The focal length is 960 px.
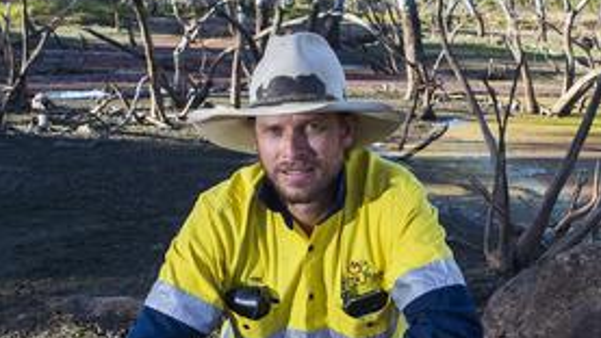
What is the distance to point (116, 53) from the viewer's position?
29.3m

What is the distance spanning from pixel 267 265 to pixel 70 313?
3668 millimetres

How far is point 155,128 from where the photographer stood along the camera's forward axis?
13.8 metres

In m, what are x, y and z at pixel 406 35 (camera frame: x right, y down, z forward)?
(1.14, -1.42, 10.40)

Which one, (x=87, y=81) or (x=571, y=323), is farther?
(x=87, y=81)

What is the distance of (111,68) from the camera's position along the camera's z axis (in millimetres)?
24397

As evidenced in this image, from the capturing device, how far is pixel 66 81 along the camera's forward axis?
69.5ft

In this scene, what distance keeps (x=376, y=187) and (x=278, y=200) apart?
0.23 m

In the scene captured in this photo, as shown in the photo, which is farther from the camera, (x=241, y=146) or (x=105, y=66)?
(x=105, y=66)

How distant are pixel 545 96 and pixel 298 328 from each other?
712 inches

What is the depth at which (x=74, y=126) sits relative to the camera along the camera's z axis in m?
13.5

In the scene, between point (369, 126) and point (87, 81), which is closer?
point (369, 126)

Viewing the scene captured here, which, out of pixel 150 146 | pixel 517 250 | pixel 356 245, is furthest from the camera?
pixel 150 146

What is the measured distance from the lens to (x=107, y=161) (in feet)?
36.0

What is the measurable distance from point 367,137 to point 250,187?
32 centimetres

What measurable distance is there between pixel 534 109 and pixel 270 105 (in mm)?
15061

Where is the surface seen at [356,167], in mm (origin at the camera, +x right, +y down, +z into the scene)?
(135, -2, 2288)

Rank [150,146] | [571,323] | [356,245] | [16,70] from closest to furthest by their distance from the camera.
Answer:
[356,245], [571,323], [150,146], [16,70]

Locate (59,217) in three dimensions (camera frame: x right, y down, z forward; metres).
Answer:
(-2.03, 0.42, 8.18)

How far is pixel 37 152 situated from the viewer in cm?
1145

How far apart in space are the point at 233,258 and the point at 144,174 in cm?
813

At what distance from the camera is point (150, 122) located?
46.0 ft

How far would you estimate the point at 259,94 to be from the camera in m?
2.24
